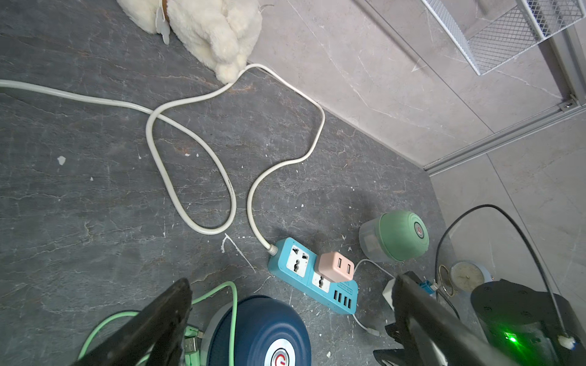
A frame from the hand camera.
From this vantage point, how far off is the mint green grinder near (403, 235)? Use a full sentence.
The distance between the lens and the mint green grinder near (403, 235) is 369 mm.

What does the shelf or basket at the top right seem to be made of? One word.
metal

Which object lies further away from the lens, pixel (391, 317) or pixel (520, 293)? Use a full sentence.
Of pixel (391, 317) and pixel (520, 293), the more remote from the camera is pixel (391, 317).

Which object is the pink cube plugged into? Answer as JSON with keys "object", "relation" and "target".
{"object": "pink cube", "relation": "plugged into", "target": "blue power strip"}

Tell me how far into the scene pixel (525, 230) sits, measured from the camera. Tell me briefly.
The depth of pixel (525, 230) is 599 mm.

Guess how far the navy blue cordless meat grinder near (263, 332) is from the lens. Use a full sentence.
In this image, the depth of the navy blue cordless meat grinder near (263, 332) is roughly 169 mm.

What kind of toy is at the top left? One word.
plush

